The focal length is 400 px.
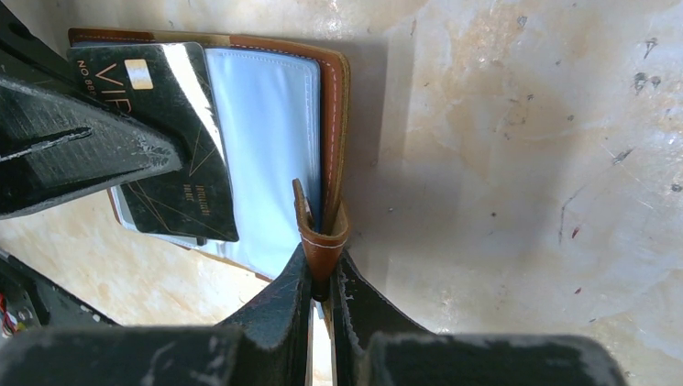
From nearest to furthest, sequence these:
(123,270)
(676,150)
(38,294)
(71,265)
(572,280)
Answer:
(676,150), (572,280), (123,270), (71,265), (38,294)

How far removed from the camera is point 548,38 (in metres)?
0.09

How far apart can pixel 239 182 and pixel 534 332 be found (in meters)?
0.12

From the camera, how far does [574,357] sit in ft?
0.11

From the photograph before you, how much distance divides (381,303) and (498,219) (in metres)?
0.05

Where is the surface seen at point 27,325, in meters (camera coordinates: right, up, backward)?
(-0.330, -0.139, -0.405)

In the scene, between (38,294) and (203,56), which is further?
(38,294)

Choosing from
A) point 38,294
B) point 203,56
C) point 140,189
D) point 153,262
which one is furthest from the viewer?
point 38,294

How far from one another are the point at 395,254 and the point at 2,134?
0.16m

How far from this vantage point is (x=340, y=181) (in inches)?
5.07

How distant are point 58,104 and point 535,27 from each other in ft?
0.53

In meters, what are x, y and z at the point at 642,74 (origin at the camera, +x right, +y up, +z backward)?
(0.067, 0.026, -0.088)

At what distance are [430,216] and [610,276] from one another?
0.05 m

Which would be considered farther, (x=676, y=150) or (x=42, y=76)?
(x=42, y=76)

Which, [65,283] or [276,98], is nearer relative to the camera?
[276,98]

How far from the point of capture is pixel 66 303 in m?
0.34

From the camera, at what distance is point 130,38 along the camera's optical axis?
0.17 metres

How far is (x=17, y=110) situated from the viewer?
146mm

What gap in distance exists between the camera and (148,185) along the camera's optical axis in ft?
0.56

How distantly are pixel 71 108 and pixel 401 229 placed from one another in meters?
0.13

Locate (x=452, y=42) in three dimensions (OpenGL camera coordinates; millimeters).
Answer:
(29, 40, -105)

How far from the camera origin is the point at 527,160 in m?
0.11

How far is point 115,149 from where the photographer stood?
0.16 m
